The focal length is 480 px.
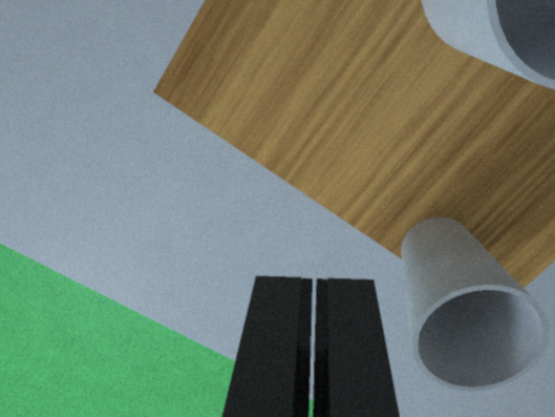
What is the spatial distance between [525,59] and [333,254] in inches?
6.80

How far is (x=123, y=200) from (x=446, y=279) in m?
0.220

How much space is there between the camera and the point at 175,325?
38.1 cm

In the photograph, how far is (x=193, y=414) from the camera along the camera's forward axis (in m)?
1.268

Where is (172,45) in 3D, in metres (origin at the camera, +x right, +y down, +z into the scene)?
(-0.063, -0.098, 0.294)

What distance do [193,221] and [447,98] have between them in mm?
187

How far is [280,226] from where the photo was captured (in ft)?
1.111

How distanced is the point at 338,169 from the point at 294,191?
0.033 m

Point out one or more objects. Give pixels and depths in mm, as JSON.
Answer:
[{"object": "cup", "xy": [469, 322], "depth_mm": 297}]

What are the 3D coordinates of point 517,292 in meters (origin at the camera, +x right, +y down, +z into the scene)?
(0.118, 0.041, 0.232)

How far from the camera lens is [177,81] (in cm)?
30.2

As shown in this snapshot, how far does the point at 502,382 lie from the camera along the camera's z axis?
0.840ft

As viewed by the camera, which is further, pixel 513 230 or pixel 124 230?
pixel 124 230

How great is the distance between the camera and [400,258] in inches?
13.49

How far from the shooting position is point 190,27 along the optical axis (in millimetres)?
288

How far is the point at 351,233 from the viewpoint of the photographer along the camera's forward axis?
33.7 cm
